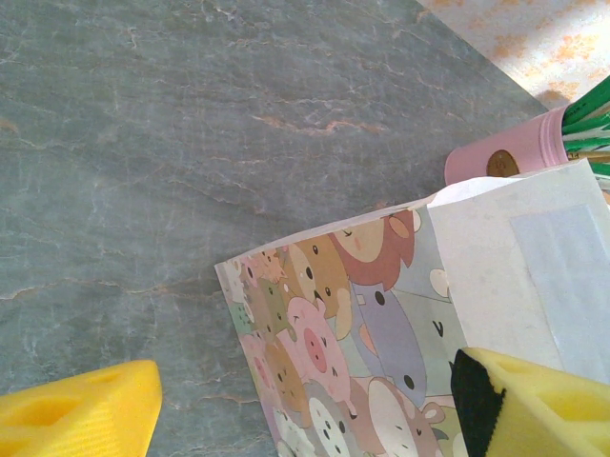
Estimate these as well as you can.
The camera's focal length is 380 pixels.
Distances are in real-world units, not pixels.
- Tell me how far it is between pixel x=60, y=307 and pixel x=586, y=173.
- 0.355 meters
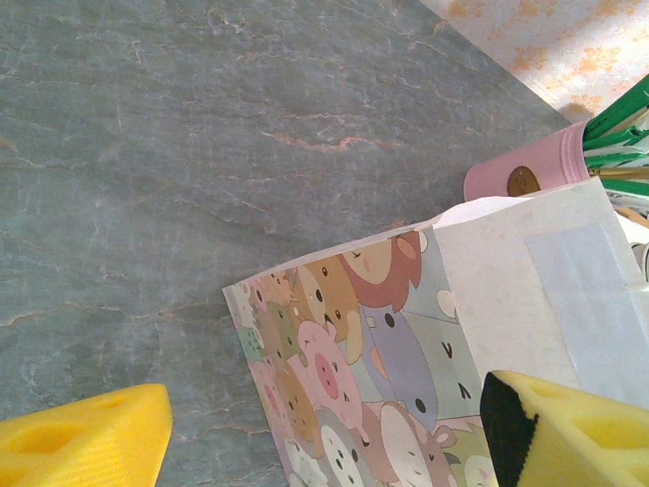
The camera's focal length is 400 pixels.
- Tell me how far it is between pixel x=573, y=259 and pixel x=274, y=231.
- 0.260 meters
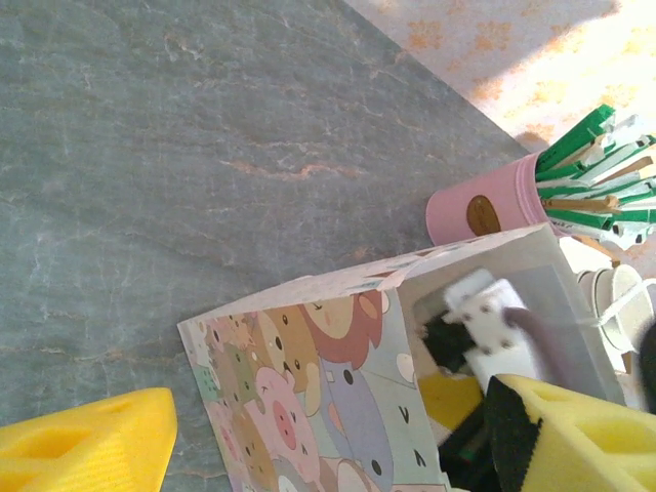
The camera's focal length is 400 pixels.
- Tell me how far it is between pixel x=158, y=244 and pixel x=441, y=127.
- 0.453 meters
